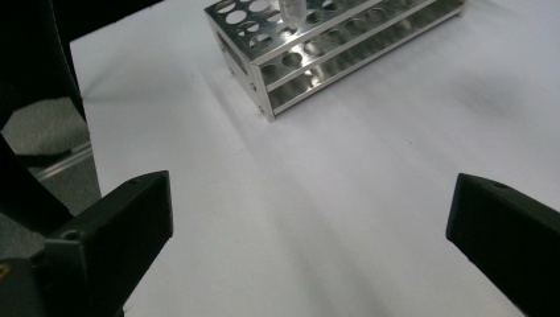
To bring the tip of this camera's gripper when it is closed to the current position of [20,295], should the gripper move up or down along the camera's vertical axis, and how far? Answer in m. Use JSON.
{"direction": "down", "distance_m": 0.016}

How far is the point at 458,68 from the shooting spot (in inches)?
10.67

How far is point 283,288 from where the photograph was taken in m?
0.196

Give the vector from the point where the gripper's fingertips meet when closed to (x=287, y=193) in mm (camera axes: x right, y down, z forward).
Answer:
(-3, 22, 122)

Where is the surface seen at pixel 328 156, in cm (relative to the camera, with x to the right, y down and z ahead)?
(4.1, -0.2, 24.5)

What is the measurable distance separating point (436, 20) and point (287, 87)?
17.6 cm

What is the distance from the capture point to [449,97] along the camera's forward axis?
0.255 meters

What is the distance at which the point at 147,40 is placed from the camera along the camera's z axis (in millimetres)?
395

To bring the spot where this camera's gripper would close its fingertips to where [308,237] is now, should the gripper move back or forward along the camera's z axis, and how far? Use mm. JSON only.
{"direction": "forward", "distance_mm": 100}

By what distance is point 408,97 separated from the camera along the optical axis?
0.264m

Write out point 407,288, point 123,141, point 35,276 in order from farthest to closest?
1. point 123,141
2. point 407,288
3. point 35,276

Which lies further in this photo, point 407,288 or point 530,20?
point 530,20

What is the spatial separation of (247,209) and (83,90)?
284 millimetres

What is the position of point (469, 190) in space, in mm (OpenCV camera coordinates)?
(54, 9, 81)

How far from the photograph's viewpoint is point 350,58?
0.912ft

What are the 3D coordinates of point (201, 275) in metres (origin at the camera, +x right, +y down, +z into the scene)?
(-0.058, 0.086, 0.211)

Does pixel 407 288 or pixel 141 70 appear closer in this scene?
pixel 407 288

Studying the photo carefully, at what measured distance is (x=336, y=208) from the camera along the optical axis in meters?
0.220

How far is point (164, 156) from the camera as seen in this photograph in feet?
0.913

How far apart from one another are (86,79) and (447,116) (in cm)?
42.0

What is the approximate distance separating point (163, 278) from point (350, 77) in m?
0.246

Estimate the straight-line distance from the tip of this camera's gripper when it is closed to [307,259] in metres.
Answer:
0.113

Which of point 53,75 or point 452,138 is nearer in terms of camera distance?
point 452,138

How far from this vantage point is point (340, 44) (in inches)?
9.98

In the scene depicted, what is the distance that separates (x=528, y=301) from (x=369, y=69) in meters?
0.258

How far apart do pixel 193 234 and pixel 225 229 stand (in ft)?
0.087

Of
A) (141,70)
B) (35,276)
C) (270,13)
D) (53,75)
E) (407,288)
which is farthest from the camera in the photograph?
(53,75)
